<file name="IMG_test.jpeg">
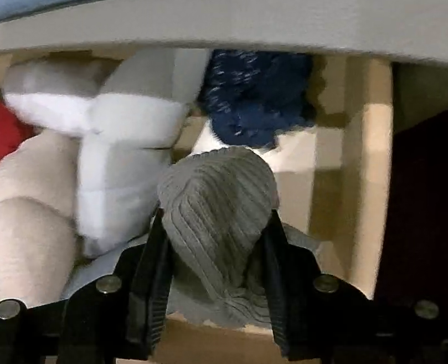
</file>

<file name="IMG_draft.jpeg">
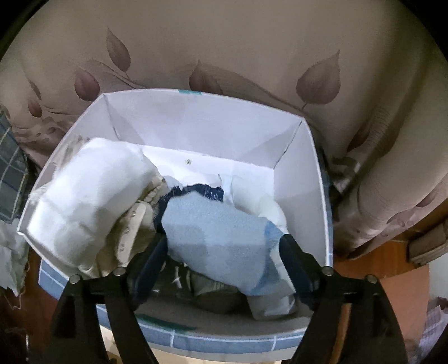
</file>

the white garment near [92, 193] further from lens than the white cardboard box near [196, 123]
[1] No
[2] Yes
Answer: [1] No
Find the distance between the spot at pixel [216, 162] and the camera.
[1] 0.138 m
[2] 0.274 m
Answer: [2] 0.274 m
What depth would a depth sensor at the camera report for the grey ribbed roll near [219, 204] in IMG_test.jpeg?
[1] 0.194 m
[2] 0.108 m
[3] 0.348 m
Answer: [2] 0.108 m
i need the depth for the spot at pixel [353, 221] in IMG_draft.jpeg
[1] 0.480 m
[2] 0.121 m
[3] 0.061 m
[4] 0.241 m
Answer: [4] 0.241 m
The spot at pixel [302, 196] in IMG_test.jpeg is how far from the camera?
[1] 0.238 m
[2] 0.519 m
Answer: [1] 0.238 m
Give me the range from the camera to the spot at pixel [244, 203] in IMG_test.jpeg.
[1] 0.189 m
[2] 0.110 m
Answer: [2] 0.110 m
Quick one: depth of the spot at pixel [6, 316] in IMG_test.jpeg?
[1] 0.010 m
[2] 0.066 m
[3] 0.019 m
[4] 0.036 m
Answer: [2] 0.066 m
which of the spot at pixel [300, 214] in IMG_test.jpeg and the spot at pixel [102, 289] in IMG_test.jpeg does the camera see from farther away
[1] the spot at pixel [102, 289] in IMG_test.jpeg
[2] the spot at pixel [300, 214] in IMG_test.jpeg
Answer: [2] the spot at pixel [300, 214] in IMG_test.jpeg
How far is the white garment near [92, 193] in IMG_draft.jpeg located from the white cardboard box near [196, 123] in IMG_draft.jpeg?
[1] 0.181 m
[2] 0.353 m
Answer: [1] 0.181 m
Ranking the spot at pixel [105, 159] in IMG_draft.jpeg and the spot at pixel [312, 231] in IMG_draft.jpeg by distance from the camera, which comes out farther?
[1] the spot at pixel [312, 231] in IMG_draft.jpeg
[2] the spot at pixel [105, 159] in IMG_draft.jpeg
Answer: [1] the spot at pixel [312, 231] in IMG_draft.jpeg
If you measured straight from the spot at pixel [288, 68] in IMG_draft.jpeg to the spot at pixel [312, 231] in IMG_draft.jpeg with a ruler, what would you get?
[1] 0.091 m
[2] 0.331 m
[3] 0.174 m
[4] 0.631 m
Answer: [3] 0.174 m
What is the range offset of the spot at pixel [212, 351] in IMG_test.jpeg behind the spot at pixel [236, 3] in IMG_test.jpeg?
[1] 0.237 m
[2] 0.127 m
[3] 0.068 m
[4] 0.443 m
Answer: [2] 0.127 m
